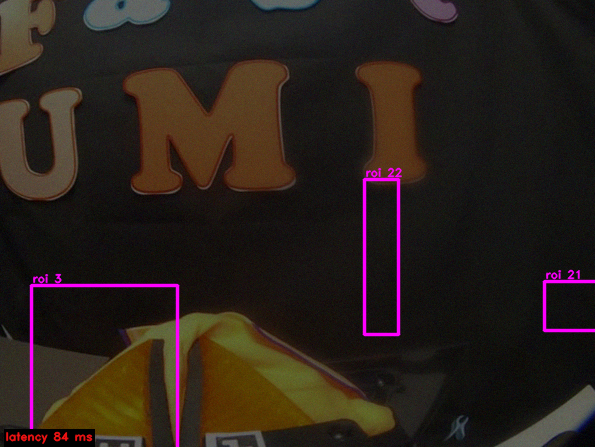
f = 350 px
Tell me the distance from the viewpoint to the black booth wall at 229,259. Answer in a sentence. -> In camera coordinates, the black booth wall at 229,259 has a depth of 0.782 metres.
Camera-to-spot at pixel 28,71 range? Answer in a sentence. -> The spot at pixel 28,71 lies at roughly 0.606 metres from the camera.
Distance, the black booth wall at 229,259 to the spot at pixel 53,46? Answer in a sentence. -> Measured point to point, the black booth wall at 229,259 and the spot at pixel 53,46 are 0.773 metres apart.
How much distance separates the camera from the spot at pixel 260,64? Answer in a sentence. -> The z-distance from the camera to the spot at pixel 260,64 is 0.706 metres.
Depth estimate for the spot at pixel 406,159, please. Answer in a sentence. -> The spot at pixel 406,159 has a depth from the camera of 0.796 metres.
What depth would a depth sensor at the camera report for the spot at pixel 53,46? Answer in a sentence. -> The z-distance from the camera to the spot at pixel 53,46 is 0.606 metres.
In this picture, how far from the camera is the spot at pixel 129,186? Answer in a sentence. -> The scene depth at the spot at pixel 129,186 is 0.717 metres.
